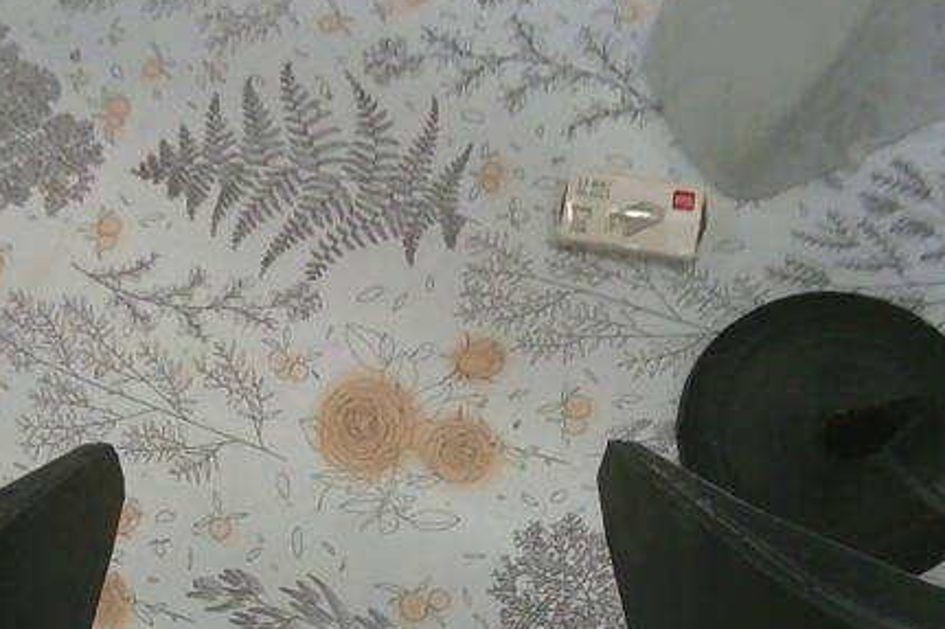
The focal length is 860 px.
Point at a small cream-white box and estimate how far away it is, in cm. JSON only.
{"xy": [612, 213], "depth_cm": 34.8}
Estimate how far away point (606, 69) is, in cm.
37.7
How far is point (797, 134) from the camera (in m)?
0.317
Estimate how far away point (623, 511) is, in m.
0.136
